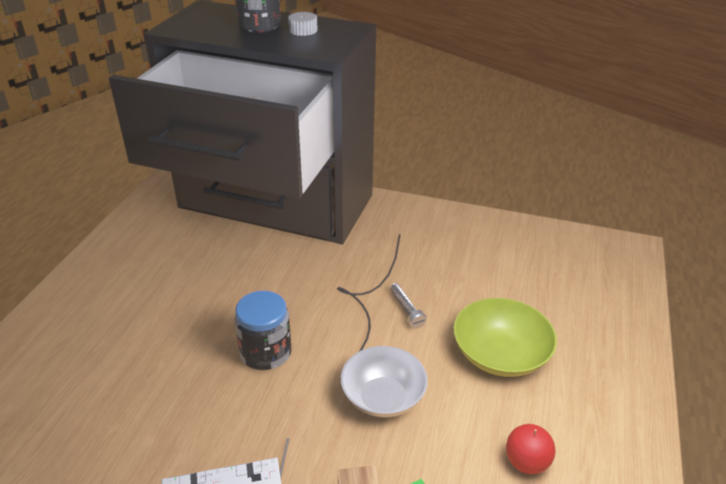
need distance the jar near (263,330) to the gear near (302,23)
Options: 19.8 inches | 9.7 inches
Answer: 19.8 inches
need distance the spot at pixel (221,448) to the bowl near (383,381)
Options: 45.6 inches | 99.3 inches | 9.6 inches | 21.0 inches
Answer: 9.6 inches
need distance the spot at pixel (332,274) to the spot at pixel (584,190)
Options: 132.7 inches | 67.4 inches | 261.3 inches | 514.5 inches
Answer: 67.4 inches
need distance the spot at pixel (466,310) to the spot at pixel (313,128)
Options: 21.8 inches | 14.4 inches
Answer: 14.4 inches
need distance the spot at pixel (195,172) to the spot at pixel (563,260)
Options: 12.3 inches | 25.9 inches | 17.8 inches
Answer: 25.9 inches
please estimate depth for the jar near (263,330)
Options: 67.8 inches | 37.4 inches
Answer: 37.4 inches
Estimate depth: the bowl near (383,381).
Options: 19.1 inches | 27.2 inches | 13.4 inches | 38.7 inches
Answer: 38.7 inches
